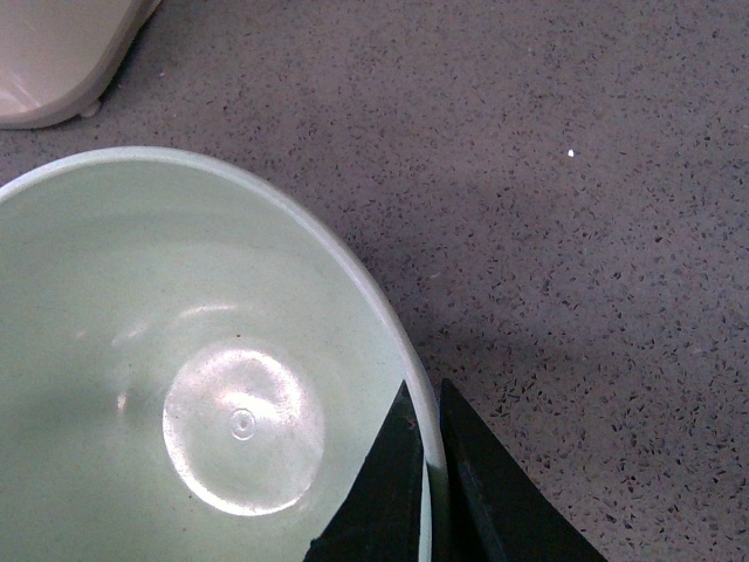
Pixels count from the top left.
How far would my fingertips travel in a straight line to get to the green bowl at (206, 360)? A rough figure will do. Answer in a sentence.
I estimate 8 cm.
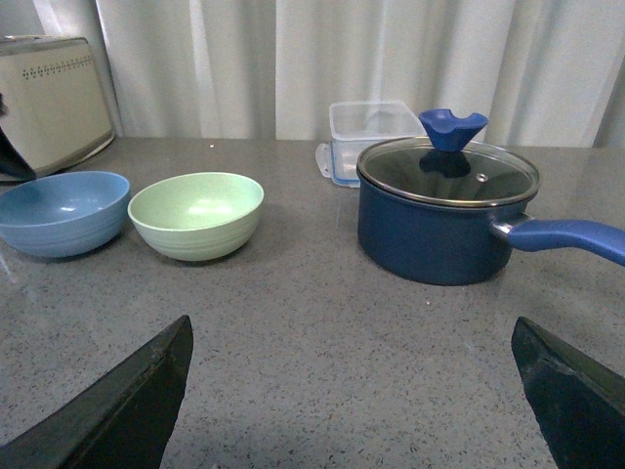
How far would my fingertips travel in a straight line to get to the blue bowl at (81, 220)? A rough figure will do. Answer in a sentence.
I estimate 35 cm.
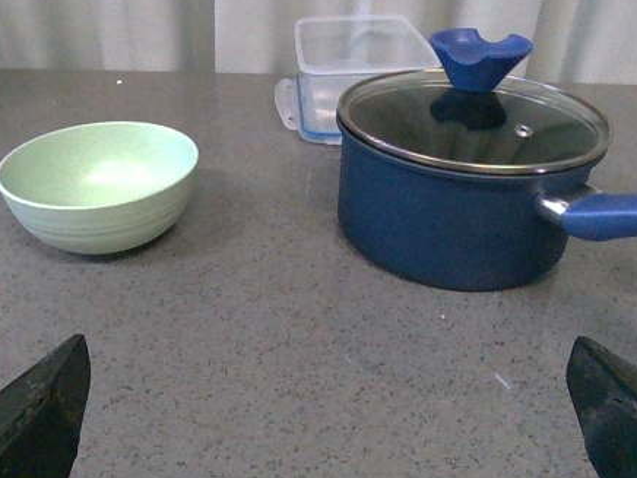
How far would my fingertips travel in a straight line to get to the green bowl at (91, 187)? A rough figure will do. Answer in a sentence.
I estimate 37 cm.
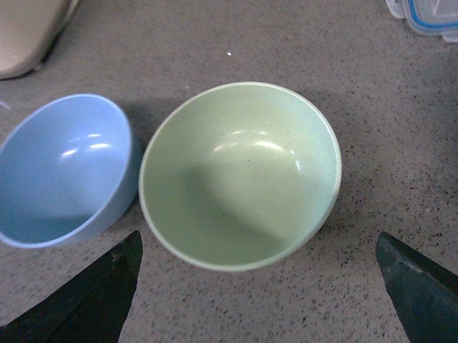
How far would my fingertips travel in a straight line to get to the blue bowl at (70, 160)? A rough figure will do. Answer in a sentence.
I estimate 24 cm.
